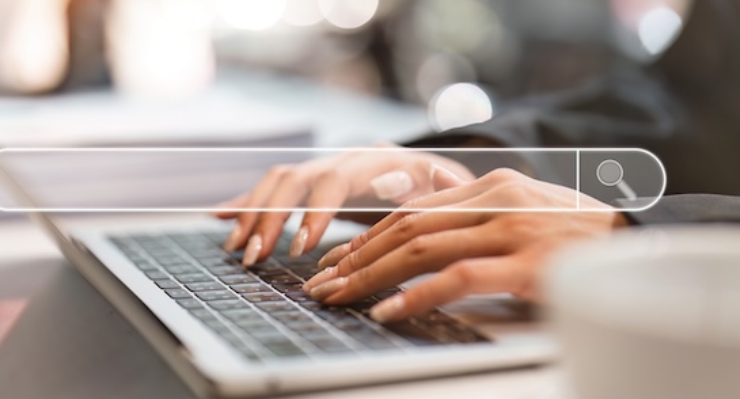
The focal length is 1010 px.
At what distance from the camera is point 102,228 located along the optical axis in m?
0.66

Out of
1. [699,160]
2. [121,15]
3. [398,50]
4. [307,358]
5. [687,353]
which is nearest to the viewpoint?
[687,353]

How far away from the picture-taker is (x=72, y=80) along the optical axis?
3.50 ft

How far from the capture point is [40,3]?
103 centimetres

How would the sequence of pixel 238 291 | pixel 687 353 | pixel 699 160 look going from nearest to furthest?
1. pixel 687 353
2. pixel 238 291
3. pixel 699 160

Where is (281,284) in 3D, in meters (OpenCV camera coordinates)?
(-0.04, 0.04, 0.49)

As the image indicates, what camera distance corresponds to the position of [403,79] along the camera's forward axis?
7.43 feet

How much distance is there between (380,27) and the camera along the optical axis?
7.61ft

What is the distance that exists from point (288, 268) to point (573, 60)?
1.74 meters

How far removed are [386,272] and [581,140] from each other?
38 centimetres

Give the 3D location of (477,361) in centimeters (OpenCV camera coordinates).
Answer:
(4, 7, 41)

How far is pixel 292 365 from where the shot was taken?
39 centimetres

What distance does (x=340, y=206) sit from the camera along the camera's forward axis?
495mm

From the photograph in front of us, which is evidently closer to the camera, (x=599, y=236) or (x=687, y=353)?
(x=687, y=353)

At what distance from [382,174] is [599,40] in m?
1.70

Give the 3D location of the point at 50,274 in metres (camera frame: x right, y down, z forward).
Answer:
(-0.19, 0.05, 0.61)

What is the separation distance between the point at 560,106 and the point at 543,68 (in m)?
1.37

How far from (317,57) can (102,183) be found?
1512 millimetres

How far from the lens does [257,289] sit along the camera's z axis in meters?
0.49

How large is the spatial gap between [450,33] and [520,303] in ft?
6.53

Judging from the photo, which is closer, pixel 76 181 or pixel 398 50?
pixel 76 181

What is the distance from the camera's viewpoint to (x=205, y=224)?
66 centimetres

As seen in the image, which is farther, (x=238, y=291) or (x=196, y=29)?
(x=196, y=29)
